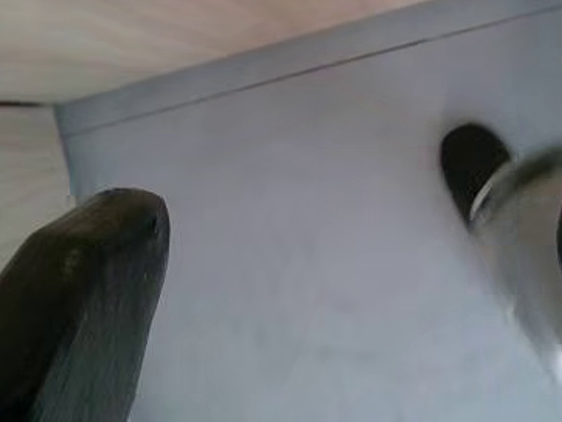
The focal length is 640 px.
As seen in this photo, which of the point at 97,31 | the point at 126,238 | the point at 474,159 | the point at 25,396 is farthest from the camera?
the point at 474,159

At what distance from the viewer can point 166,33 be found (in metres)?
0.464

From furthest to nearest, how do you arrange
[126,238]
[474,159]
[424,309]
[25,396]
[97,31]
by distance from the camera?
[424,309] → [474,159] → [97,31] → [126,238] → [25,396]

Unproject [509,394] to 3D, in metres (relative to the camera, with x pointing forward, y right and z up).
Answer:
(0.642, 0.234, -0.188)

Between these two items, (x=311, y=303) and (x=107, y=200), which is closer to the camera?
(x=107, y=200)

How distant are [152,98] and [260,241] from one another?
191 millimetres

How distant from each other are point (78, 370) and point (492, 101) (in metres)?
0.580

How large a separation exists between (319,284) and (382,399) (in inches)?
5.58

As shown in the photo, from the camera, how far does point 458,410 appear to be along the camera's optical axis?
0.661 metres

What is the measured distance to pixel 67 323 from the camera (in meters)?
0.065

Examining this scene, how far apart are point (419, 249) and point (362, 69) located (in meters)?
0.191

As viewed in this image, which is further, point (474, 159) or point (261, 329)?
point (261, 329)

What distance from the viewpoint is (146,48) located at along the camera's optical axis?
1.657ft

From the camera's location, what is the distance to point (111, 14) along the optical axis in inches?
14.74

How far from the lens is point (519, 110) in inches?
22.96

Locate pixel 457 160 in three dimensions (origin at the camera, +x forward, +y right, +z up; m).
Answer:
(0.584, 0.166, 0.048)

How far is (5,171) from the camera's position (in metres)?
0.595

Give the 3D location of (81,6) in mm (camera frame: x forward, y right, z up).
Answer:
(348, -111, 114)

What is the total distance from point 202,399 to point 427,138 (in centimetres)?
39.0

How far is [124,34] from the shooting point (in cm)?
43.9

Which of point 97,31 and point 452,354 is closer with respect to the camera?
point 97,31

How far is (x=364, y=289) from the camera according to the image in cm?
66.3

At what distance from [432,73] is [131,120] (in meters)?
0.325
